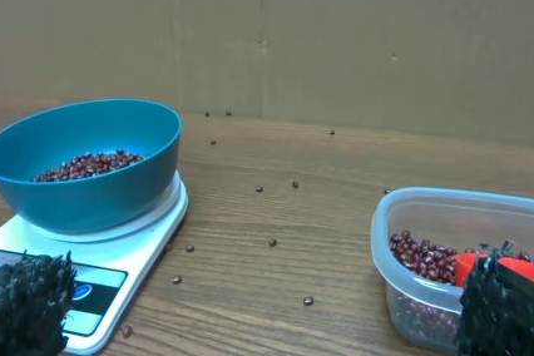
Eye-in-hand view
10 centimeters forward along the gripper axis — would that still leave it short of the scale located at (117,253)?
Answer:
yes
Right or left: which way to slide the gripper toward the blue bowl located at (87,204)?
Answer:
left
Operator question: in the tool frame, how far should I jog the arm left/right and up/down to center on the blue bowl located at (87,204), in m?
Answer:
0.142 meters left; 0.111 meters down
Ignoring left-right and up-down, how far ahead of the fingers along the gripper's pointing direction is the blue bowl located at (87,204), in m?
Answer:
approx. 0.185 meters
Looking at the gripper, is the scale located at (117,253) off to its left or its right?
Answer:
left
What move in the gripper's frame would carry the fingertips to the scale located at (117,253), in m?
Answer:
0.130 meters left; 0.165 meters down; 0.192 meters forward
